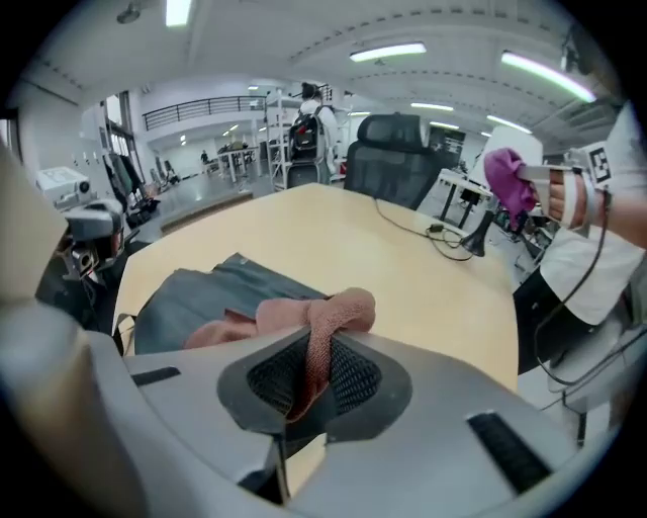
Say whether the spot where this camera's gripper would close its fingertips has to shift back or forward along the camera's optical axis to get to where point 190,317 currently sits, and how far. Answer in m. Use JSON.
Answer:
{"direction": "forward", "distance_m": 0.088}

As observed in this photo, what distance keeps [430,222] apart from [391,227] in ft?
0.644

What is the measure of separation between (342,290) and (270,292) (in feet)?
0.427

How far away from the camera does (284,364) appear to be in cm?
7.4

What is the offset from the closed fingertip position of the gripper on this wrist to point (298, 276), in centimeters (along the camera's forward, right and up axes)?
(19.8, -3.8, 0.8)

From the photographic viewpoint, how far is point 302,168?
44.15 inches

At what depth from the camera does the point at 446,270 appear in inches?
12.33

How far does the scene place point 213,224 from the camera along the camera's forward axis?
1.639 ft

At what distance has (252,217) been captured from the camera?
530mm

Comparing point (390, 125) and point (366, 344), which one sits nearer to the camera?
point (366, 344)

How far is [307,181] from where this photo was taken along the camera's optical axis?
114.2cm

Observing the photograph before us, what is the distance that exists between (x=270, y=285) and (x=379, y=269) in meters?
0.229

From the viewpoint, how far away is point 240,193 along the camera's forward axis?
270.5 cm

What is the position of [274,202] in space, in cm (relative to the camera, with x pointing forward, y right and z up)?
(63.5, -20.4, 22.6)

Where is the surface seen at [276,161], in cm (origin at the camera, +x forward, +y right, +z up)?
(295.2, -96.9, 202.3)

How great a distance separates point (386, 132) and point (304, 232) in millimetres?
633

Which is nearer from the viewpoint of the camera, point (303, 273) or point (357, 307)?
point (357, 307)

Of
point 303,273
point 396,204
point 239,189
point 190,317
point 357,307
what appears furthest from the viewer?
point 239,189

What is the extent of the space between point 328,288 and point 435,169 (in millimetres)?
643

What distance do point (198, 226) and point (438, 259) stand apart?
0.809 metres

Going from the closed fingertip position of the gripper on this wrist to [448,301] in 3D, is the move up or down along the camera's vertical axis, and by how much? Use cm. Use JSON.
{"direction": "down", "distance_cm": 4.3}

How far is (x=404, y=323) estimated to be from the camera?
0.222 meters

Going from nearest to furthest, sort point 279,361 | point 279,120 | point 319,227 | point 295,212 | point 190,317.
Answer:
point 279,361
point 190,317
point 319,227
point 295,212
point 279,120

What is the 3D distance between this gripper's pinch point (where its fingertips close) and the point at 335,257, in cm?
25.3

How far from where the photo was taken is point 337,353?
8.7cm

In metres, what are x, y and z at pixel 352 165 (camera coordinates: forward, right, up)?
(0.789, 0.178, 0.507)
